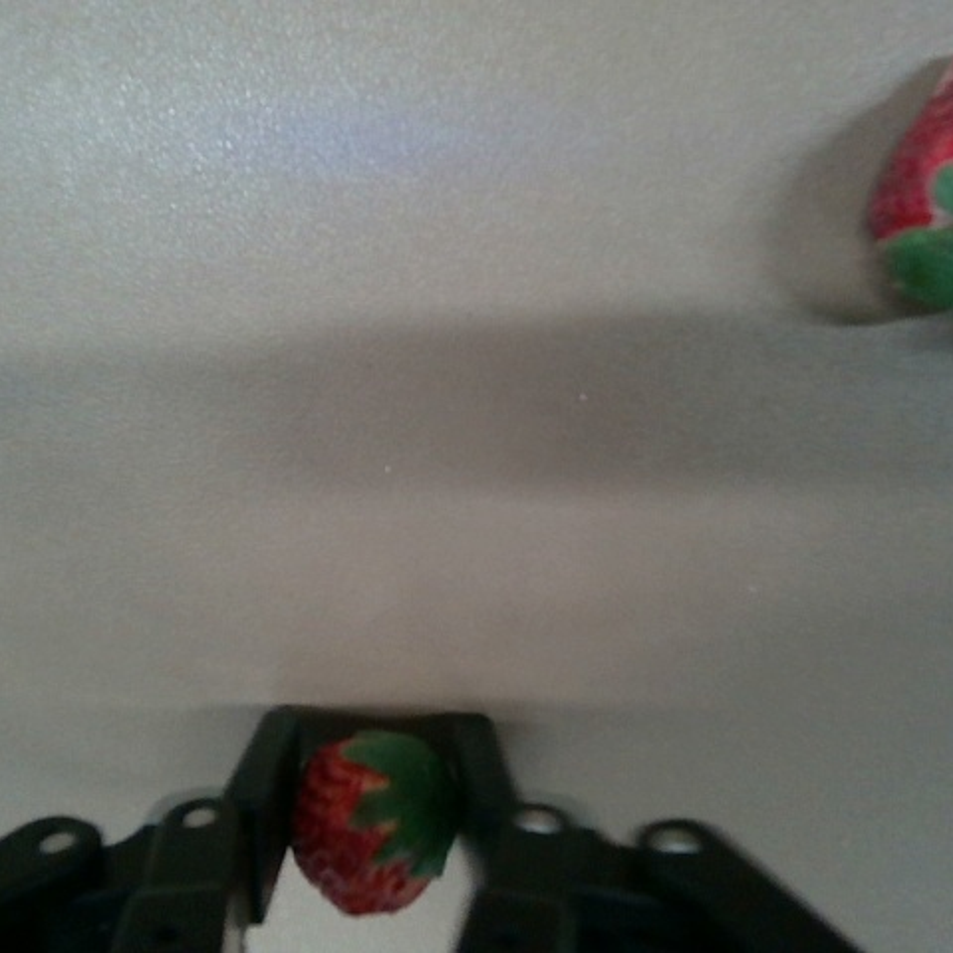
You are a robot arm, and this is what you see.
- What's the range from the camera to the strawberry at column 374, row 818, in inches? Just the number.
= 5.2
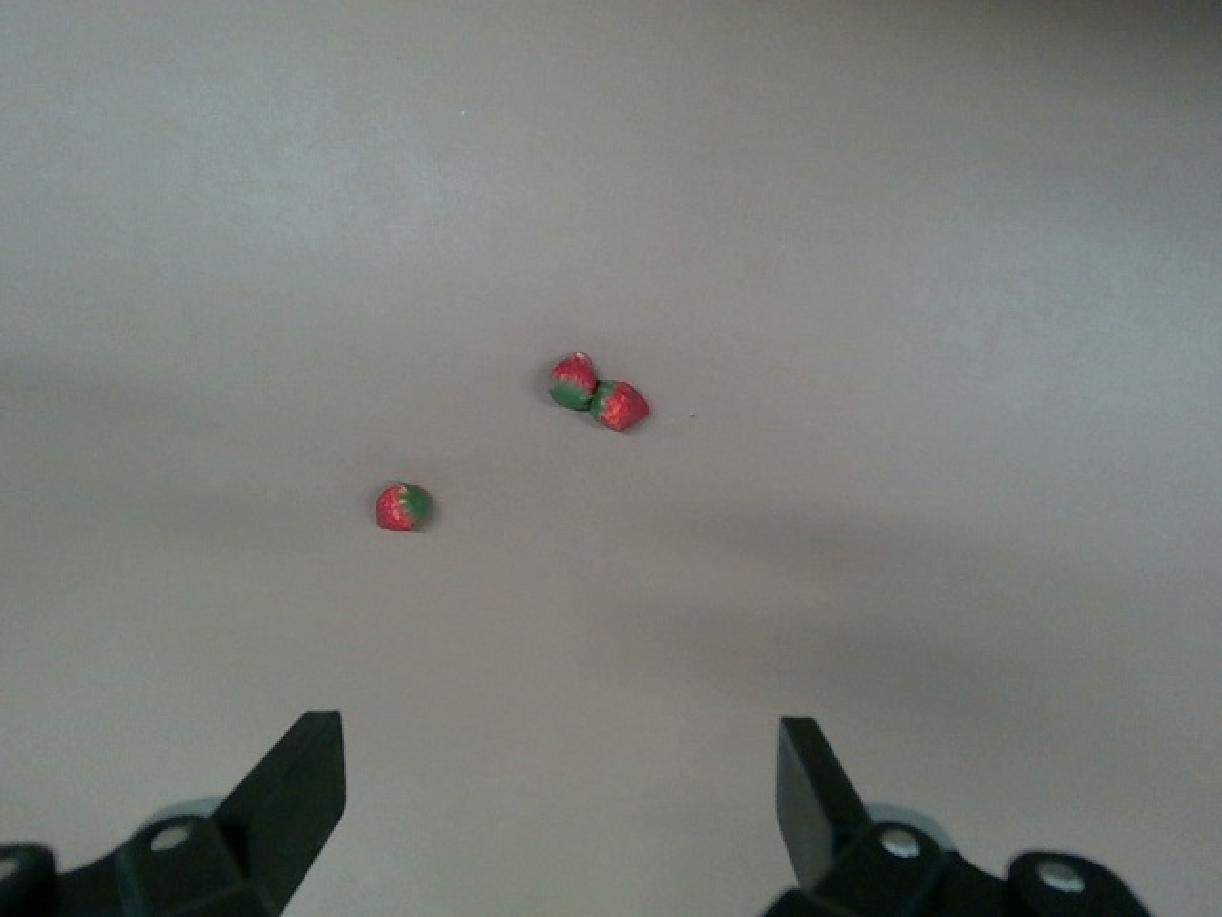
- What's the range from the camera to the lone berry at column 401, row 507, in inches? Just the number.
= 19.4
